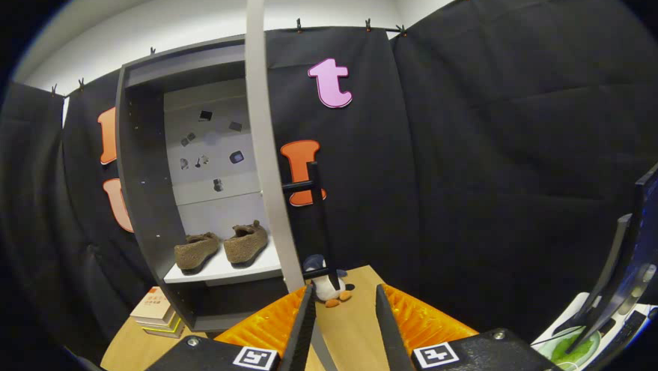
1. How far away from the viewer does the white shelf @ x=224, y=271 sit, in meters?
0.493m
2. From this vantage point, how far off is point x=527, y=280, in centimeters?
57.6cm
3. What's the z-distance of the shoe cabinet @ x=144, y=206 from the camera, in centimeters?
47.3cm
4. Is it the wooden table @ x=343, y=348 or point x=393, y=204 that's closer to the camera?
The wooden table @ x=343, y=348
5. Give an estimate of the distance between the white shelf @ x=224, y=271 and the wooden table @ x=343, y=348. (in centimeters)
38.4cm
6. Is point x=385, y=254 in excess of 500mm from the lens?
Yes
